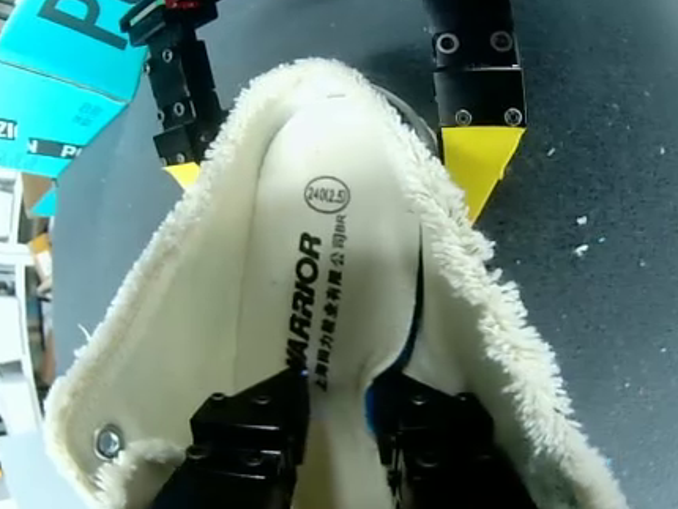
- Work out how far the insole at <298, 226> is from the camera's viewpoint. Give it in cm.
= 10.7
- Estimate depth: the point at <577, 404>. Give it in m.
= 0.084
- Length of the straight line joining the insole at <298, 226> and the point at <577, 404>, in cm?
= 11.5
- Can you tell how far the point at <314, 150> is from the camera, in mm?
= 105
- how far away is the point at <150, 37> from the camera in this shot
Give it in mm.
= 83
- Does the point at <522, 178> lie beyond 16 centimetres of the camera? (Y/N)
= N.
